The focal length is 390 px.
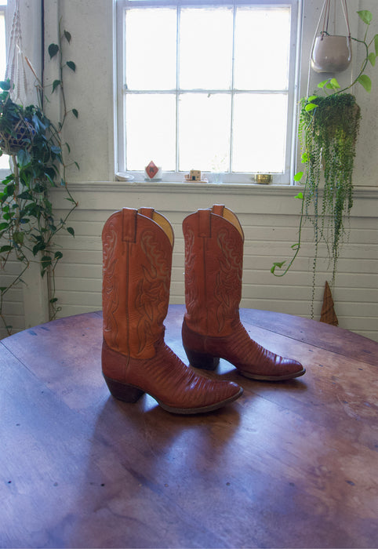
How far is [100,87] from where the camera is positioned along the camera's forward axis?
7.66ft

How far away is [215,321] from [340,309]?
5.42ft

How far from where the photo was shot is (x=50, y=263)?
2428 mm

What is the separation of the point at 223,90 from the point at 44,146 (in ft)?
3.74

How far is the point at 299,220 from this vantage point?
2.35 meters

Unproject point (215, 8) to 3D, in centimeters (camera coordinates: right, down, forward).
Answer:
(16, -162, 234)

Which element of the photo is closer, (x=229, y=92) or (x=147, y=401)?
(x=147, y=401)

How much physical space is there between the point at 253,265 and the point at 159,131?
106 cm

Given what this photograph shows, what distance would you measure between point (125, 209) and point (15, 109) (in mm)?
1612

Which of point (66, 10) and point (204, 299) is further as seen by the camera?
point (66, 10)

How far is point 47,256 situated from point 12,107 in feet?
2.85

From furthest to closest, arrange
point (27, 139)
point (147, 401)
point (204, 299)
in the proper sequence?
point (27, 139) > point (204, 299) > point (147, 401)

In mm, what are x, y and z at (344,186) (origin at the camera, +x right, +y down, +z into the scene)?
(885, -502, 2191)

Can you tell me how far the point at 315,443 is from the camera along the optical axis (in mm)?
700

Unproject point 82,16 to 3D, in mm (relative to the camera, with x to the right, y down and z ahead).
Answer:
(-629, -1524, 2279)

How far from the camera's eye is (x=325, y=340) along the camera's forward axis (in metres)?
1.23

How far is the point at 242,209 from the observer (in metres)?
2.36

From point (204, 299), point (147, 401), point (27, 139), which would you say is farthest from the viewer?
point (27, 139)

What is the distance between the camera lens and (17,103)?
88.2 inches

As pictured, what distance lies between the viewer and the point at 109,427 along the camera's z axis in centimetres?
75

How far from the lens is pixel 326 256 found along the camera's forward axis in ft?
7.79

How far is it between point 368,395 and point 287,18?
7.70 ft

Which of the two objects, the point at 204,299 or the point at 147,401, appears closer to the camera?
the point at 147,401
